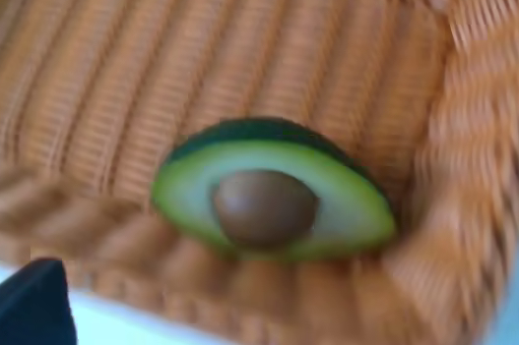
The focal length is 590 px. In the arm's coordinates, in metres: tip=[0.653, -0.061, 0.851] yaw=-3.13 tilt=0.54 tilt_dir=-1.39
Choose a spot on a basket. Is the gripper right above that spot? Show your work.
Basket: at (397, 18)
Spot straight below the gripper: (322, 240)
Error right in the image ~ 0.035 m
Error up in the image ~ 0.098 m
Image right, in the arm's axes = (cos(yaw), sin(yaw)) = (cos(-3.13), sin(-3.13)) = (-1.000, -0.012)
Image up, in the arm's axes = (-sin(yaw), cos(yaw)) = (0.012, -1.000)
Move = error right * image right + error up * image up = 0.035 * (-1.000, -0.012) + 0.098 * (0.012, -1.000) = (-0.034, -0.098) m
Target = tip + move = (0.653, -0.061) + (-0.034, -0.098) = (0.619, -0.159) m
Length of the move = sqrt((-0.034)**2 + (-0.098)**2) = 0.104 m
Lined up (within 0.02 m)? 0.104 >= 0.02, so no
